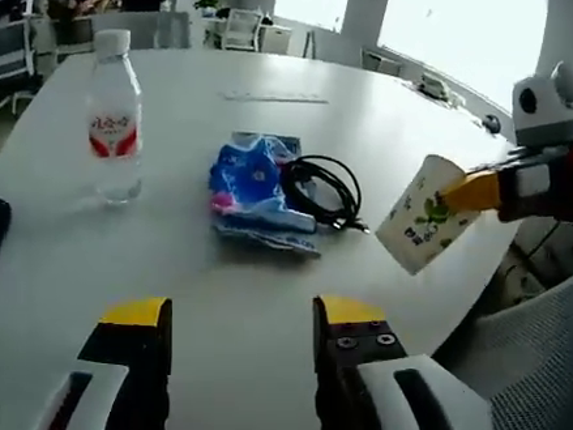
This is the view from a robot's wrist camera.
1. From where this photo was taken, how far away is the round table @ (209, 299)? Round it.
Somewhere near 21 cm.
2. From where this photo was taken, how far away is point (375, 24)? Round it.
Somewhere near 248 cm.
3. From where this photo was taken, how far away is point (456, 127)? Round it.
Somewhere near 95 cm.
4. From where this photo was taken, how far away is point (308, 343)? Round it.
Somewhere near 20 cm.
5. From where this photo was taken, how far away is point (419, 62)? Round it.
Somewhere near 227 cm.
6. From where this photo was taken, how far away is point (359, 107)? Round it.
Somewhere near 72 cm.
